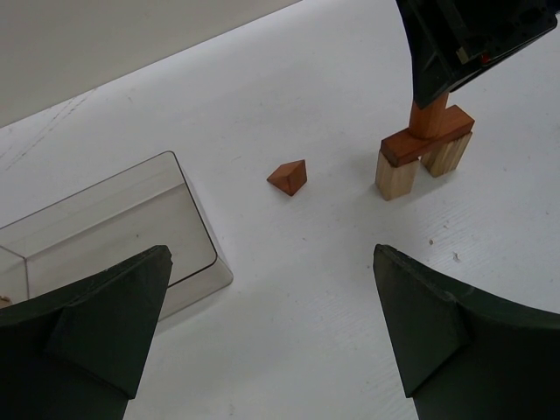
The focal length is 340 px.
Taking depth into account, the bar located at (426, 139) and the wedge located at (289, 178) are 14.4 centimeters apart.
Ranking the wedge located at (289, 178) and the cylinder located at (429, 116) by depth, the farther comes out as the wedge.
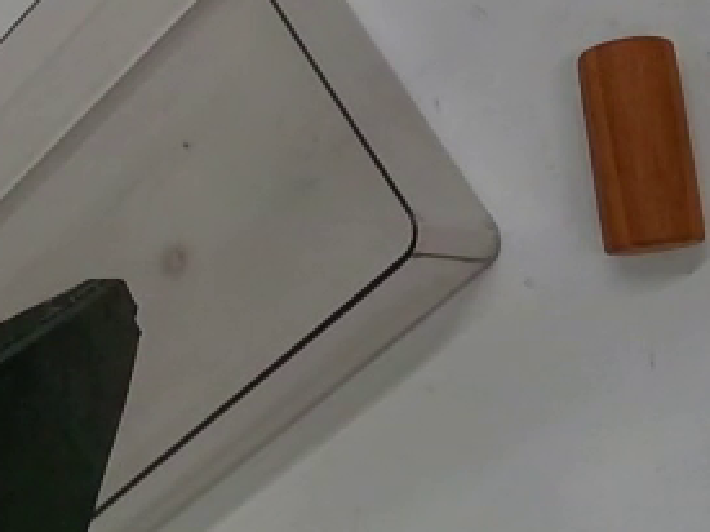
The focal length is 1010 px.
Taking depth into account, the spot at (564, 32) and the spot at (409, 262) are 9.7 centimeters apart.
Ranking the spot at (409, 262) and the spot at (287, 417) by depth, the farther comes out as the spot at (287, 417).
